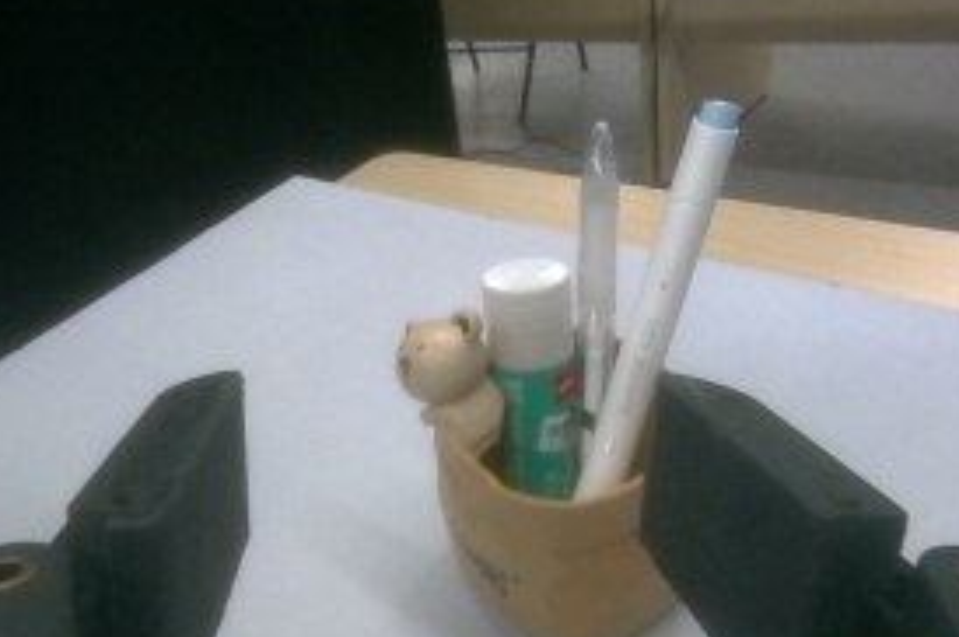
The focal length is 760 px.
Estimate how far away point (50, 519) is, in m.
0.35
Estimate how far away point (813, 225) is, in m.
0.43
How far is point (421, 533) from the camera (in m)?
0.29
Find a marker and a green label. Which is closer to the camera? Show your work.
Marker: pixel (715, 124), depth ≈ 20.1 cm
Green label: pixel (540, 393), depth ≈ 22.6 cm
Comparison: 20.1 < 22.6
Closer to the camera: marker
